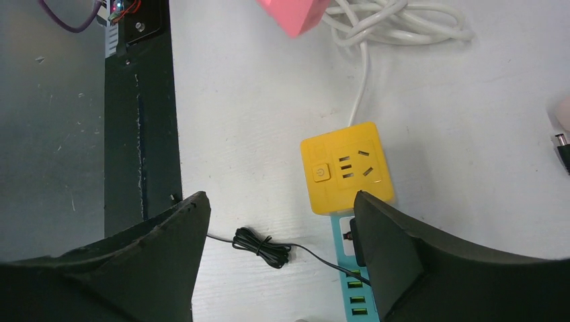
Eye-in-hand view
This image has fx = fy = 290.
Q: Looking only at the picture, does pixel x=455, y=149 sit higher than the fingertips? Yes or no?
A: Yes.
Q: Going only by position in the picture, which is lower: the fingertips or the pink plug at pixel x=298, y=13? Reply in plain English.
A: The fingertips are lower in the picture.
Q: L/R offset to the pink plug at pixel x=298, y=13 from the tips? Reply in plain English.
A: My estimate is 0.7 cm to the right.
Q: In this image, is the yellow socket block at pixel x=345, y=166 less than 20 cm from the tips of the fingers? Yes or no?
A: Yes
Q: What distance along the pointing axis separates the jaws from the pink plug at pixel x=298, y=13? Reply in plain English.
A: Approximately 5.5 cm.
